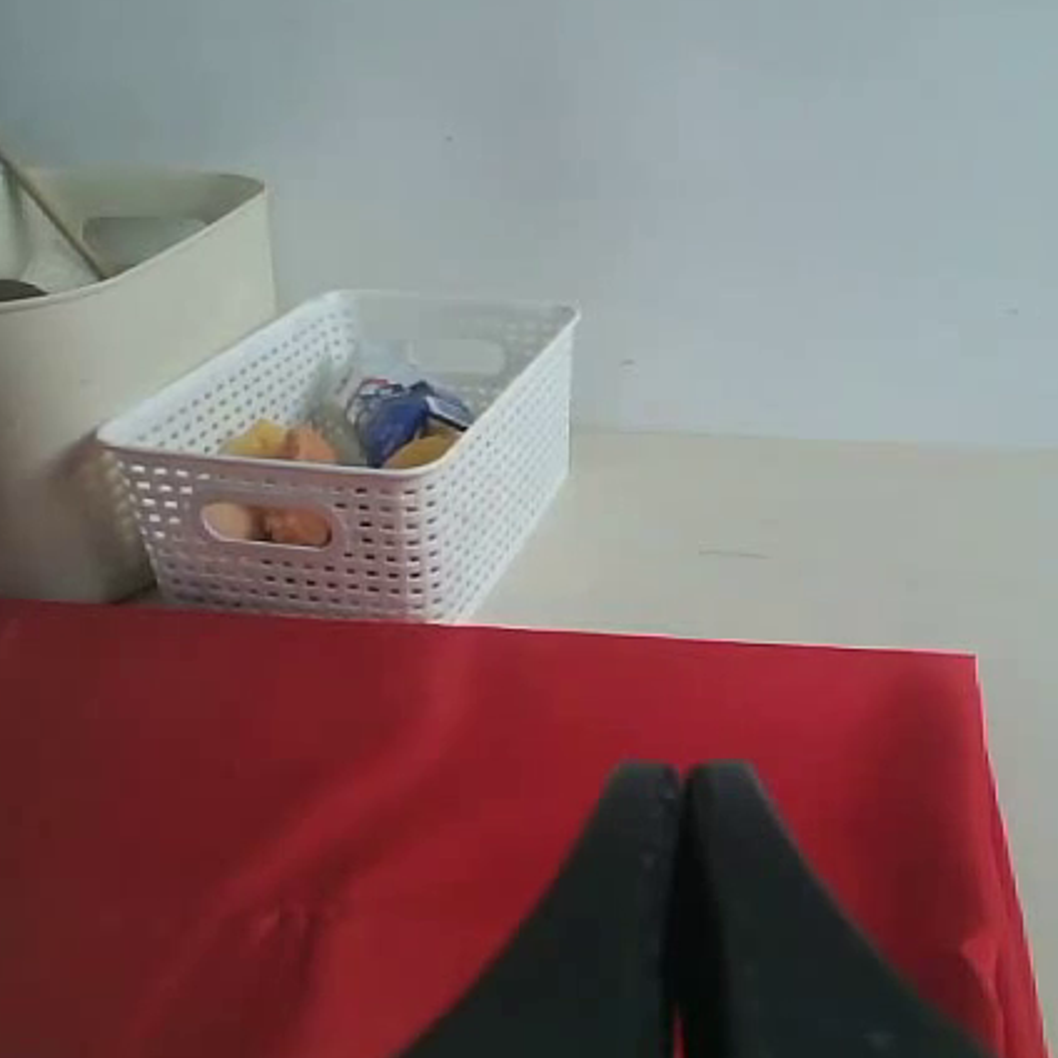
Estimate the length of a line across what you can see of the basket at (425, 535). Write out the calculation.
True span ≈ 22.5 cm
Opposite edges: (100, 438), (566, 468)
Span in pixels = √((566 - 100)² + (468 - 438)²) = 467 px
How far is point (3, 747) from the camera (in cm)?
43.6
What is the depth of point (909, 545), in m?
0.595
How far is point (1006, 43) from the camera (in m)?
0.588
